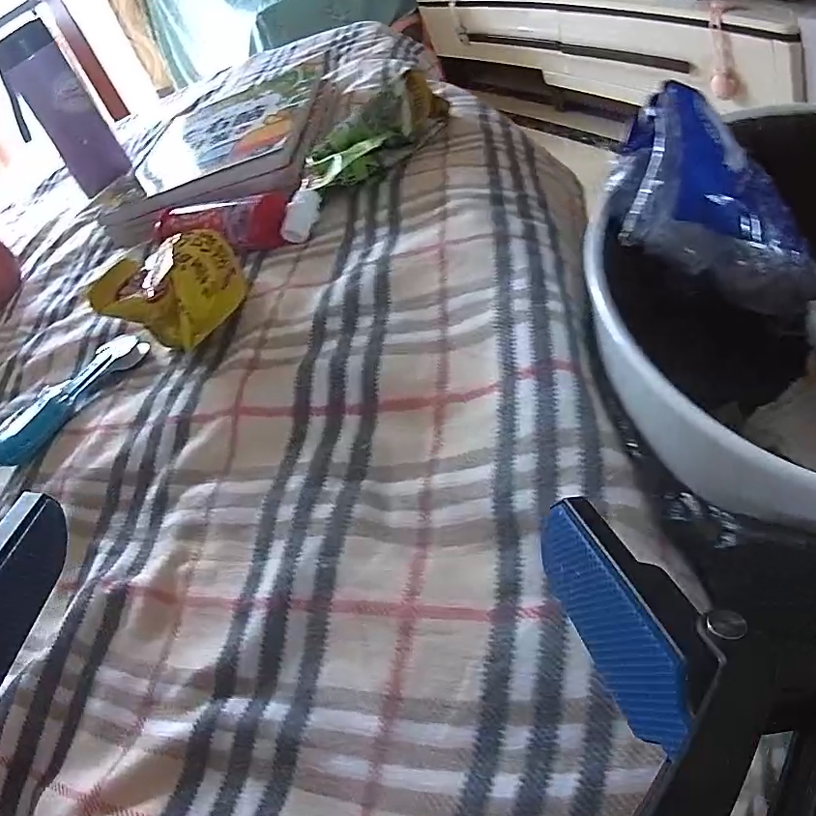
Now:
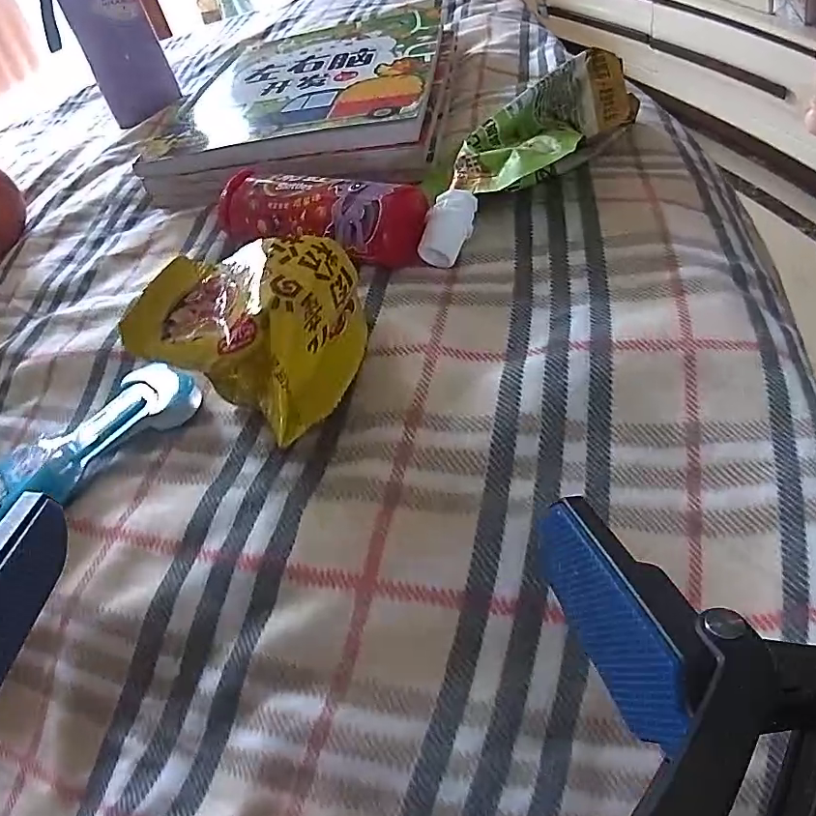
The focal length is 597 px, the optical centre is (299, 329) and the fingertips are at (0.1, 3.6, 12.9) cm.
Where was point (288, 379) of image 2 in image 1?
[188, 310]
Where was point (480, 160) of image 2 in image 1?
[318, 167]
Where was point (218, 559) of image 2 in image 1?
[155, 424]
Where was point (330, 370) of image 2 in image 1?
[220, 307]
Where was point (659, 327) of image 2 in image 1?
[426, 240]
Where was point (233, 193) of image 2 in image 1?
[163, 223]
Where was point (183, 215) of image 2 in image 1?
[135, 248]
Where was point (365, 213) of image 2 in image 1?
[244, 215]
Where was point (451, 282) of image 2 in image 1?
[303, 249]
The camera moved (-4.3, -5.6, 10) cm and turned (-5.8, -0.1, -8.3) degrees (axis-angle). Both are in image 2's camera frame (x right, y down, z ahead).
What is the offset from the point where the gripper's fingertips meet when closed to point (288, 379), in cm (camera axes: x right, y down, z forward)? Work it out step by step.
Match in image 1: (188, 310)
Lens distortion: small
Corrected for the turn = (188, 310) rotated by (5.8, 0.1, 8.3) degrees = (196, 233)
Parallax in y = 233 - 379 = -146 px
Pixels from centre = 233 - 329 = -96 px
Depth = (focal length * move down - pixels from centre * move ahead) / parallax = (597 * (-5.6) - (-96) * 10) / (-146) = (-3343.2 - (-960)) / (-146) = -2383.2 / (-146) = 16.3 cm
Right of the camera = (x - centre x) * depth / focal length = (288 - 299) * 16.3 / 597 = -0.3 cm
Down from the camera = (y - centre y) * depth / focal length = (379 - 329) * 16.3 / 597 = 1.4 cm
From the fingertips = (right, down, depth) - fingertips = (-0.3, 1.4, 16.3) - (0.1, 3.6, 12.9) = (-0.4, -2.2, 3.4) cm
If I closed now, would that point be between the fingertips? no
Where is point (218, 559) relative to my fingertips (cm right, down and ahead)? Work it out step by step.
Match in image 1: (155, 424)
Lens distortion: small
Corrected for the turn = (155, 424) rotated by (5.8, 0.1, 8.3) degrees = (150, 342)
Parallax in y = 342 - 559 = -217 px
Pixels from centre = 342 - 329 = 13 px
Depth = (focal length * move down - pixels from centre * move ahead) / parallax = (597 * (-5.6) - 13 * 10) / (-217) = (-3343.2 - 130) / (-217) = -3473.2 / (-217) = 16.0 cm
Right of the camera ≈ -2.3 cm
Down from the camera ≈ 6.5 cm
From the fingertips = (right, down, depth) - fingertips = (-2.3, 6.5, 16.0) - (0.1, 3.6, 12.9) = (-2.4, 2.9, 3.1) cm
If I closed now, would that point be between the fingertips? no
